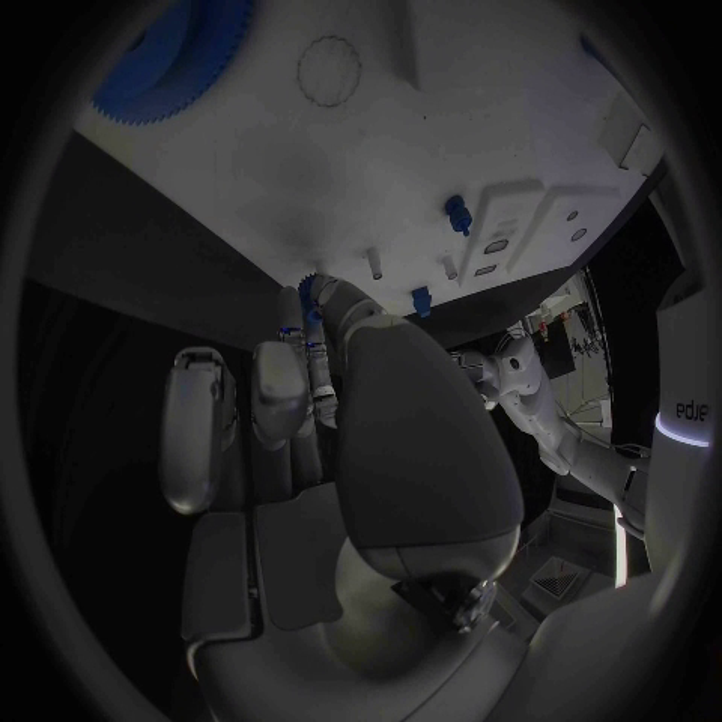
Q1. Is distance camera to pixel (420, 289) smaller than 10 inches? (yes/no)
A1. yes

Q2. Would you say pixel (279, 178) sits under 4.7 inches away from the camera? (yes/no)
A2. yes

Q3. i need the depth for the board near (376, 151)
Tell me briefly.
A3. From the viewpoint of this photo, the board near (376, 151) is 3.0 inches away.

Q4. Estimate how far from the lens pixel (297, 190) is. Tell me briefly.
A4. Seen from the camera, pixel (297, 190) lies at a depth of 3.3 inches.

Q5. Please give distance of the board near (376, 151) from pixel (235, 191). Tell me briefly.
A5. The board near (376, 151) and pixel (235, 191) are 2.7 inches apart.

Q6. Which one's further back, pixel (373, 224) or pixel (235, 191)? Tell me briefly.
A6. Between pixel (373, 224) and pixel (235, 191), the more distant from the lens is pixel (373, 224).

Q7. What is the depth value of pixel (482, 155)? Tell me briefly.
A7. The range from the camera to pixel (482, 155) is 3.0 inches.

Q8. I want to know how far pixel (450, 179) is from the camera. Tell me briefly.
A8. In camera coordinates, pixel (450, 179) has a depth of 3.7 inches.

